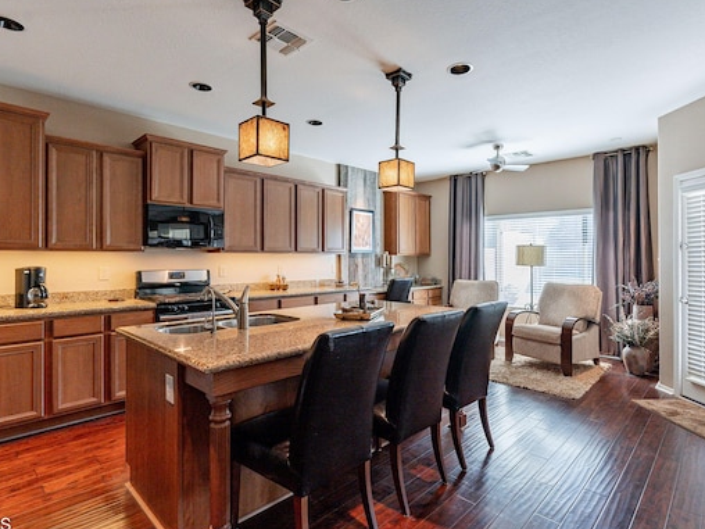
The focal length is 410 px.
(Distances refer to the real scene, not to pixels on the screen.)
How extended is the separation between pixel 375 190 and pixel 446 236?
1516 mm

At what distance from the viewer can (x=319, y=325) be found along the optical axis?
2433 millimetres

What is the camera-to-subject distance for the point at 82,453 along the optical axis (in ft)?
9.30

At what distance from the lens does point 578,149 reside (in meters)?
5.22

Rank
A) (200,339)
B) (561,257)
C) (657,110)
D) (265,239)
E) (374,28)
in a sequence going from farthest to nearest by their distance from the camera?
(561,257), (265,239), (657,110), (374,28), (200,339)

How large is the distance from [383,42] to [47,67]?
2.50 metres

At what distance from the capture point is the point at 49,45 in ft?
8.89

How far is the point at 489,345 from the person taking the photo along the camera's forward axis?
2.70m

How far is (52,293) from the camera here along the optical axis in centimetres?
363

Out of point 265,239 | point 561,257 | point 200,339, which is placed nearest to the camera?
point 200,339

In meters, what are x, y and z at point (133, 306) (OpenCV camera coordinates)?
(-1.88, 0.35, 3.55)

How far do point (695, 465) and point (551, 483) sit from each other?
1.03 meters

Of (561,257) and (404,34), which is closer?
(404,34)

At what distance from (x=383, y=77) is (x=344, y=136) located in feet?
5.48

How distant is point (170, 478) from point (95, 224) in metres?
2.60

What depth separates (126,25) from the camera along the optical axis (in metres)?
2.48

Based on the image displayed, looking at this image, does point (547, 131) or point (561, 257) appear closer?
point (547, 131)

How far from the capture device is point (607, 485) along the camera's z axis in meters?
2.40

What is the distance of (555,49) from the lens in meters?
2.72

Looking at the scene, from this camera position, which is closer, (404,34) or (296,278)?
(404,34)

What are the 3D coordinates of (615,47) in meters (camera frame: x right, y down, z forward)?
(1.76, -1.45, 2.70)

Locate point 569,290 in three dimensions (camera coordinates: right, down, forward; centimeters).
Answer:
(269, 32, 507)

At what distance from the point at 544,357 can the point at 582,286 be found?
1.01m
